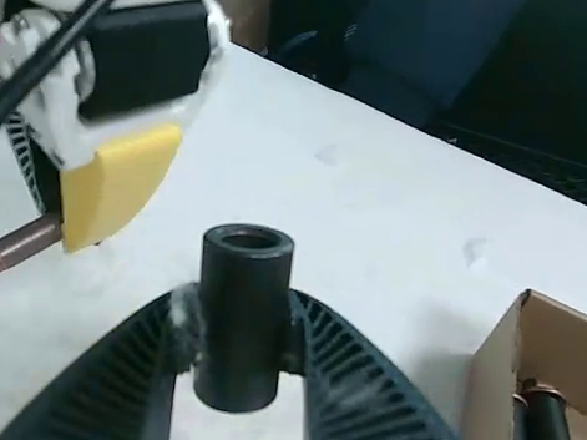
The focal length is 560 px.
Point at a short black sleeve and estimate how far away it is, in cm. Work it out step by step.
Position in the image: (246, 315)
Opposite edges: (236, 413), (251, 224)
Apparent size = sqrt((251 - 236)^2 + (413 - 224)^2) = 190 px
Physical size: about 4.2 cm
Depth = focal length * physical size / apparent size = 560 * 4.2 / 190 = 12.4 cm
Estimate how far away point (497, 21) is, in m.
0.514
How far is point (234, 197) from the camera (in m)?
0.323
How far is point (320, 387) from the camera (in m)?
0.098
